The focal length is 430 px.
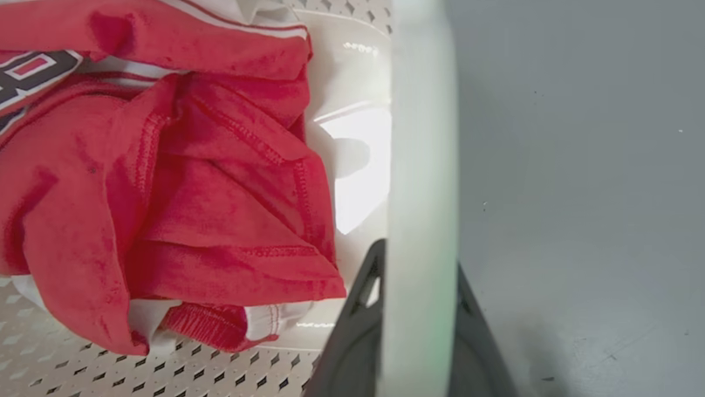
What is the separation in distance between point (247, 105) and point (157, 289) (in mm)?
98

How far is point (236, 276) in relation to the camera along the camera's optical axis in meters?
0.212

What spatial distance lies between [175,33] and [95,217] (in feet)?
0.295

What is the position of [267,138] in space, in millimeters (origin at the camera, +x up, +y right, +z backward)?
(30, -42, -221)

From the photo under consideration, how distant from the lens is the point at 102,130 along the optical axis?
0.206 m

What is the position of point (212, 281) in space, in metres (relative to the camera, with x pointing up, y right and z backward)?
(-0.040, -0.066, -0.211)

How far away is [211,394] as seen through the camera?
0.211m

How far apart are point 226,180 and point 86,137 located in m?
0.062

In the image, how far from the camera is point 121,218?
20.1cm

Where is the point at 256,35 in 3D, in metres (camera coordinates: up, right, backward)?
(0.078, -0.046, -0.217)

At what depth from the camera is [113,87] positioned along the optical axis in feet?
0.725

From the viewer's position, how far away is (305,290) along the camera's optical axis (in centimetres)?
21.8

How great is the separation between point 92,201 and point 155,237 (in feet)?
0.098

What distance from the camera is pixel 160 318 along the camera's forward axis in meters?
0.213

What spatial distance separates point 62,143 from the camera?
20.7 cm

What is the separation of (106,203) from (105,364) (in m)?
0.085

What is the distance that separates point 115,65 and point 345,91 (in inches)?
4.40

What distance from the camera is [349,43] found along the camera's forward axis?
0.767 ft
